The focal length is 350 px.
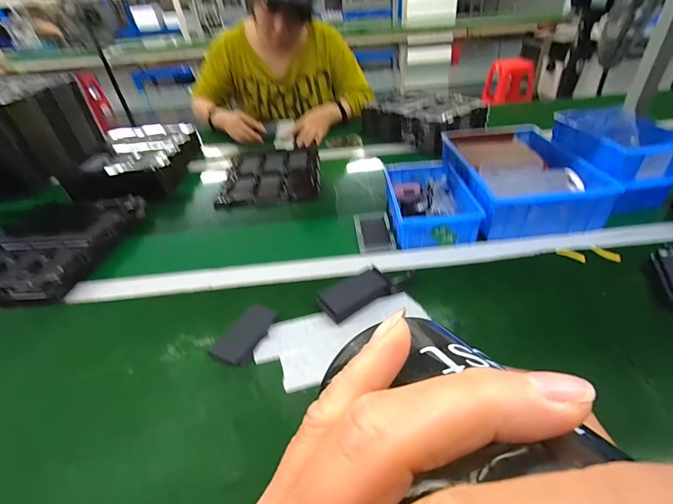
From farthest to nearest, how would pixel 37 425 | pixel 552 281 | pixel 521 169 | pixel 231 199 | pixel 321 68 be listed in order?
pixel 321 68 → pixel 231 199 → pixel 521 169 → pixel 552 281 → pixel 37 425

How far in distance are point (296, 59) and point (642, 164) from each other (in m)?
0.957

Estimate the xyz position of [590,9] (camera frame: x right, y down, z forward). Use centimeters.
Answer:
(90.8, -86.9, 119.9)

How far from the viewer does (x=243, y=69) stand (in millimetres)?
1094

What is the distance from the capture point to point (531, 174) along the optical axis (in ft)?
1.852

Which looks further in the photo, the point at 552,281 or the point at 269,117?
the point at 269,117

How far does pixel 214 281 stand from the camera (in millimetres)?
542

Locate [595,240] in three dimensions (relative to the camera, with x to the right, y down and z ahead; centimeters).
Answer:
(44.4, -2.0, 56.8)

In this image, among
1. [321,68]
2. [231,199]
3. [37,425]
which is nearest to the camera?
[37,425]

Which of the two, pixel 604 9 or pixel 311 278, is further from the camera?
pixel 604 9

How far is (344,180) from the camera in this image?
2.591 feet

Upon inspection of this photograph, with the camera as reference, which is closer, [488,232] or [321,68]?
[488,232]

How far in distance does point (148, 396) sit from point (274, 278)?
0.219 metres

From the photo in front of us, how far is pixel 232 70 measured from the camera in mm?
1098

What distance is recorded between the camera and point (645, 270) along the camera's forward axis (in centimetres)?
46.7

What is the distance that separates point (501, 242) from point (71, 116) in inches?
45.35

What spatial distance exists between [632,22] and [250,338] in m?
1.654

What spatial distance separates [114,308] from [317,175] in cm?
47.3

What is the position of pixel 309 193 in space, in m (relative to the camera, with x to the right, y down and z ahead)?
(-0.057, -0.124, 0.742)

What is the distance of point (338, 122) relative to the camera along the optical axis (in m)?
1.079

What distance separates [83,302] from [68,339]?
73mm

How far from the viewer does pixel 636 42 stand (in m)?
1.221

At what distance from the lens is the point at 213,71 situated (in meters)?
1.099
